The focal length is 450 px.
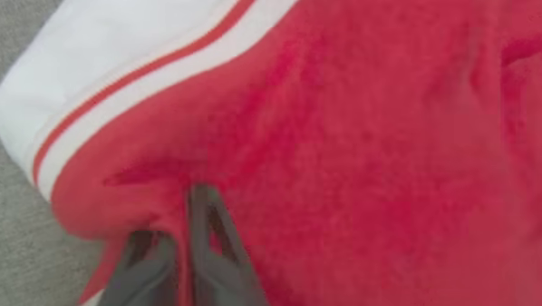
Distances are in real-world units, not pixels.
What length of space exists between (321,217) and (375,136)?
3.4cm

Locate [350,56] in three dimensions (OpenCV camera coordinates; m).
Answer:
(0.027, -0.033, 0.161)

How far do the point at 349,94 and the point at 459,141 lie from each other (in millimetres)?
43

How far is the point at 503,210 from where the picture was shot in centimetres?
16.3

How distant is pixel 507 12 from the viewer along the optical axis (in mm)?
190

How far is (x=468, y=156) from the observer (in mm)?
163

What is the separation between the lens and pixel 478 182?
162 millimetres

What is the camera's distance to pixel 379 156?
0.155m

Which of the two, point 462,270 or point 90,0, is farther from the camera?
point 462,270

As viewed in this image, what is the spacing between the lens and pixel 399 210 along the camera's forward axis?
153 mm

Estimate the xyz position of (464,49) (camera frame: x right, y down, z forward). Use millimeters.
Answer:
(71, -38, 177)

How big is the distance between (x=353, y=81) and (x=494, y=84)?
57mm

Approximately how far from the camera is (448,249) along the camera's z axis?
6.05 inches

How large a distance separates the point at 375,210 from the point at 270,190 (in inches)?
1.43

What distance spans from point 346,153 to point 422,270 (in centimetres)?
4.4

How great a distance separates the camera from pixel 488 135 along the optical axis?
16.8 centimetres

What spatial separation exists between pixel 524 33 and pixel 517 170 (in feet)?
0.186

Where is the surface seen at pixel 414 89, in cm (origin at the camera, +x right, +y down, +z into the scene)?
(5.0, -2.2, 16.6)

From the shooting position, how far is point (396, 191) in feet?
0.505
